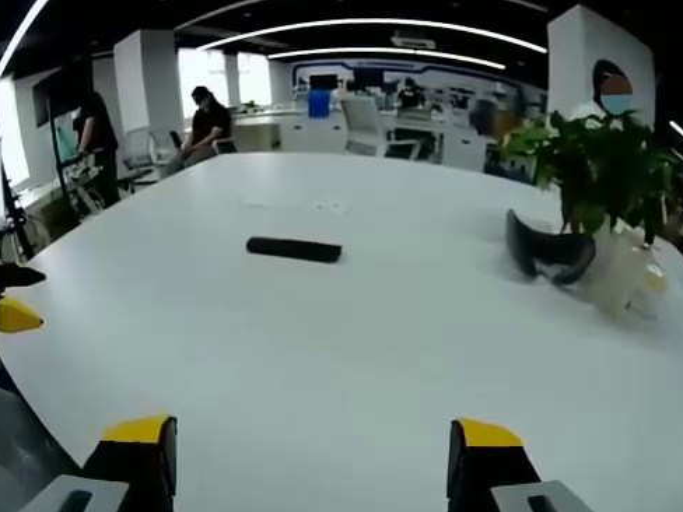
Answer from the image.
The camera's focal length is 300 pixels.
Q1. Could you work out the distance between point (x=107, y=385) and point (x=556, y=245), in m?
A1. I'd say 0.66 m.

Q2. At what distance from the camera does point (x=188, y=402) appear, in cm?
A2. 22 cm, roughly.

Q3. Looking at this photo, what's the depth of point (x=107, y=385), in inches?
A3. Close to 9 in.

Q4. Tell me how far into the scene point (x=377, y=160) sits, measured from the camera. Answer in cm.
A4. Somewhere near 104 cm.

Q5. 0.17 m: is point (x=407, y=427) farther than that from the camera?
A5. yes

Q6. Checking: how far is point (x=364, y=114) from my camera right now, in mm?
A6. Roughly 1850 mm.

